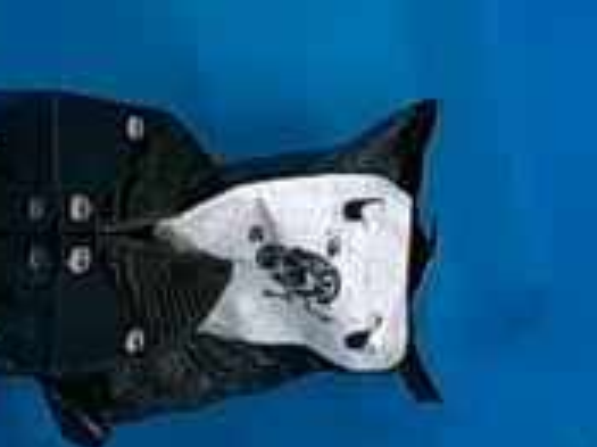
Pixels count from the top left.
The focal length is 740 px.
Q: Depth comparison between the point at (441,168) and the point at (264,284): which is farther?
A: point at (441,168)
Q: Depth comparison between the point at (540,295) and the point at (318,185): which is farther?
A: point at (540,295)
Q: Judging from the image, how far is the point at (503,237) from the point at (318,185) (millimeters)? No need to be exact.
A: 112
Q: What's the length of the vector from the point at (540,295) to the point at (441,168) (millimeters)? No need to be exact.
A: 62
